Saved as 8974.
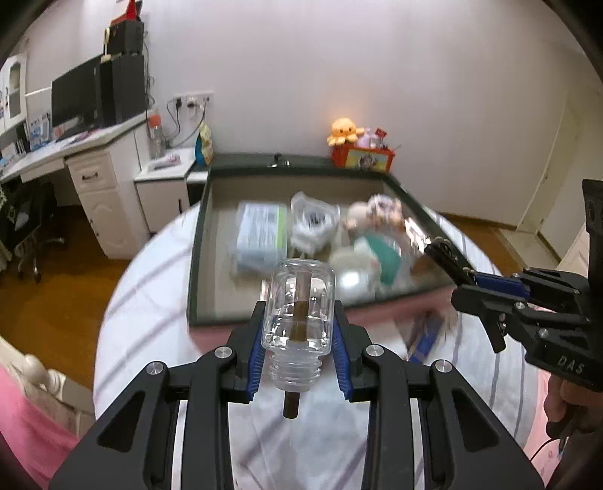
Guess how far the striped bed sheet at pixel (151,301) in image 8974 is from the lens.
192 mm
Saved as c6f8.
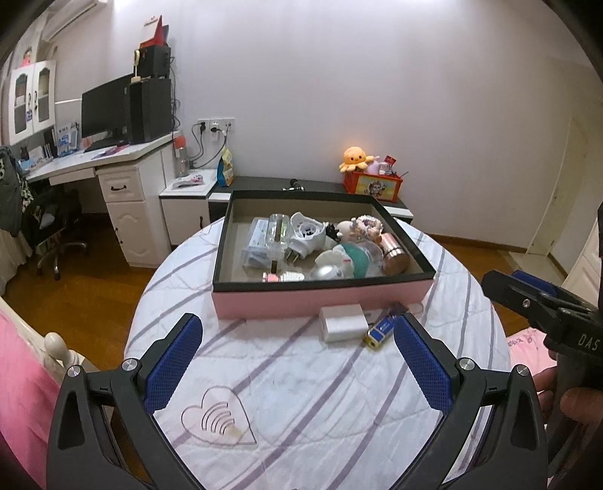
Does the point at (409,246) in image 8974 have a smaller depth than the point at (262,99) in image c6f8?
yes
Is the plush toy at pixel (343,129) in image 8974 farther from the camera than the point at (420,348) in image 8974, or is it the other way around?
the plush toy at pixel (343,129) in image 8974
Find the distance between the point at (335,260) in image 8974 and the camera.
214 mm
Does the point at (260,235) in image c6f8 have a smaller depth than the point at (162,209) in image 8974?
yes
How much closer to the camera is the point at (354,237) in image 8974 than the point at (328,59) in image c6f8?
731 mm
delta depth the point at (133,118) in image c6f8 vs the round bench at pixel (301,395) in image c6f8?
675 mm
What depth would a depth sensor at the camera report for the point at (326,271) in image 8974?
109 mm
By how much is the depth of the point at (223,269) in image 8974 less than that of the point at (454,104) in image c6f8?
874 mm
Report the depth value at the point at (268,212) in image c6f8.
427 mm
